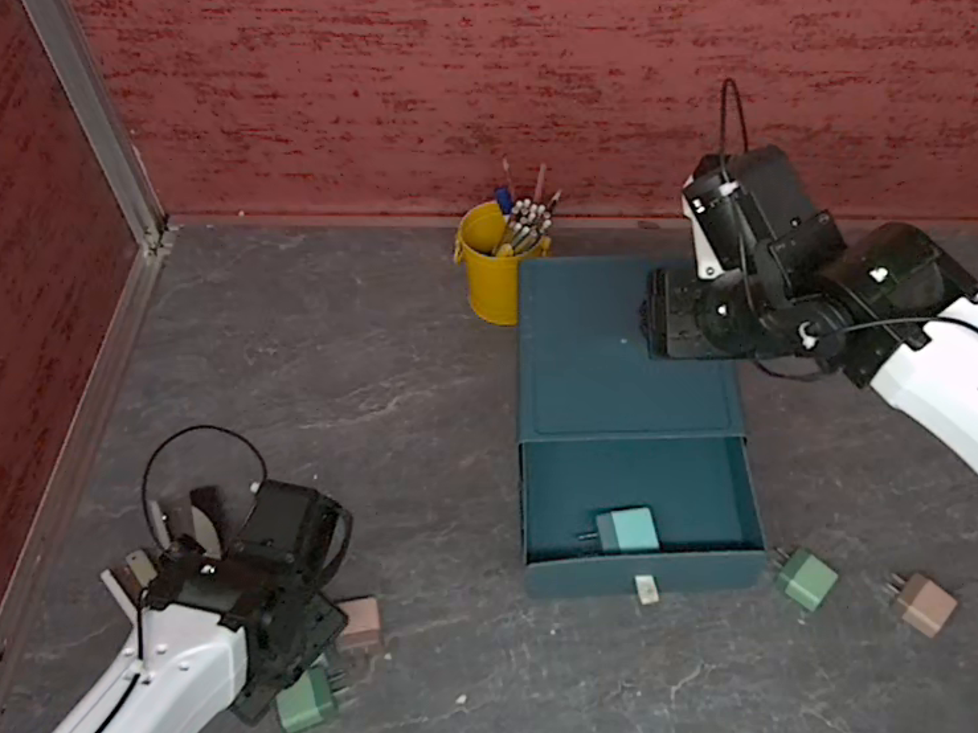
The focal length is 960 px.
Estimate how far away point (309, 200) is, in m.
1.254
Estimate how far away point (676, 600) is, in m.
0.920
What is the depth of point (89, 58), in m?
1.068
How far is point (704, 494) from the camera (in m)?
0.810
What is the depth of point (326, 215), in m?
1.250
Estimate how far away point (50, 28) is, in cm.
101.4
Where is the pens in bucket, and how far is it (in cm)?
(531, 220), 100.4 cm
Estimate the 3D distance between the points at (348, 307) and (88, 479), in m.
0.335
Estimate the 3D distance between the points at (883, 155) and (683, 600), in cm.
61.0
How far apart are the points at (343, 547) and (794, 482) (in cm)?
49.1
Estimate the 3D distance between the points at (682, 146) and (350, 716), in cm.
73.5
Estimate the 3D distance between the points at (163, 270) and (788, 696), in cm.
88.3
